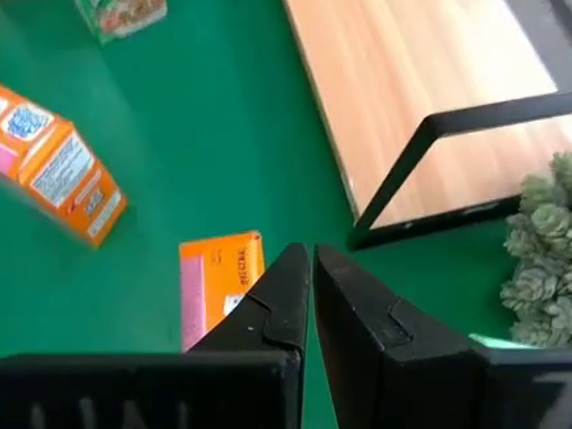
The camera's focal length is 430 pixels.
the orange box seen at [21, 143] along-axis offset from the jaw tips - 12 cm
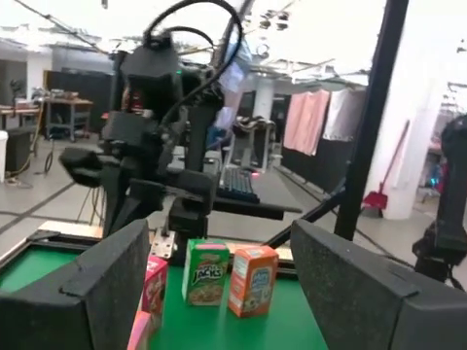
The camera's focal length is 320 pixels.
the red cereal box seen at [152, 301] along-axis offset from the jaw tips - 29 cm
